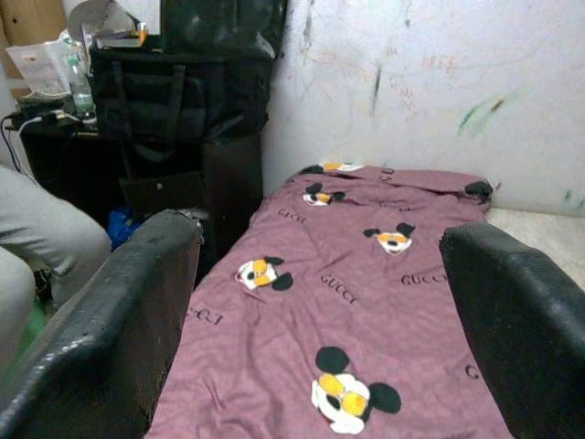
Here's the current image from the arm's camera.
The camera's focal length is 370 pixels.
Looking through the camera, point (570, 113) is about 1014 millimetres away.
The depth of point (424, 384) is 553 millimetres.
Point (422, 308) is at a depth of 704 millimetres.
Point (507, 327) lies at roughly 74 millimetres from the camera.
The distance between the lens and point (86, 64) is 1209 millimetres.
The segment joining point (396, 78) and point (507, 327) has a length of 1167 millimetres.
